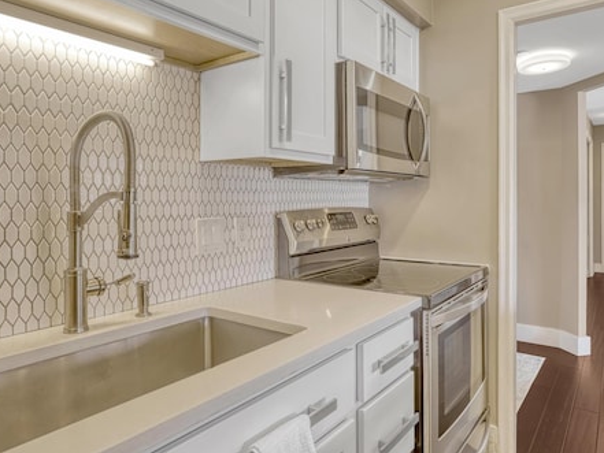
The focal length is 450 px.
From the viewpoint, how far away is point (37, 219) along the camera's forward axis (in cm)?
118

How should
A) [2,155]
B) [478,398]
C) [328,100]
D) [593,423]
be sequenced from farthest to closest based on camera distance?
[593,423]
[478,398]
[328,100]
[2,155]

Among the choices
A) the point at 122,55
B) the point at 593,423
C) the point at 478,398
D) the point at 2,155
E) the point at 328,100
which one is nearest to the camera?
the point at 2,155

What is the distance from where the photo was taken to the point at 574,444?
225 centimetres

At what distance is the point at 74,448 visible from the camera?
0.63 meters

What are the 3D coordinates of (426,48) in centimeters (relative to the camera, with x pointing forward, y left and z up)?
(235, -65, 93)

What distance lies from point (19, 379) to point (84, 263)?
354 millimetres

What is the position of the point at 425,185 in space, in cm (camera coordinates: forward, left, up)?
(237, -65, 22)

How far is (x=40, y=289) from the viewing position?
3.89ft

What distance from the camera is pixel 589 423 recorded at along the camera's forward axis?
2.45m

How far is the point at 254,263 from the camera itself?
1843mm

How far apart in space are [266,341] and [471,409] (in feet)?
3.63

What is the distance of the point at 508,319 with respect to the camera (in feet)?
7.01

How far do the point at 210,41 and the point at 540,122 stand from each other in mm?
3396

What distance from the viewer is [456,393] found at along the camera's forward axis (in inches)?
69.4

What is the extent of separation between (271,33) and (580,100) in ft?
10.5

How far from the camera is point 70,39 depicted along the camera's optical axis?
1217 millimetres

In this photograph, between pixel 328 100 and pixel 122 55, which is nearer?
pixel 122 55

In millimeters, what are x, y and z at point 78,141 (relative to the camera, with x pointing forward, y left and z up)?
(1139, 556, 212)

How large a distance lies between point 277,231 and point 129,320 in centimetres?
81

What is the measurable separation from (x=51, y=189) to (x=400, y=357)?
1116 millimetres

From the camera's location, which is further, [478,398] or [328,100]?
[478,398]

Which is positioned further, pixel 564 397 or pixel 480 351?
pixel 564 397
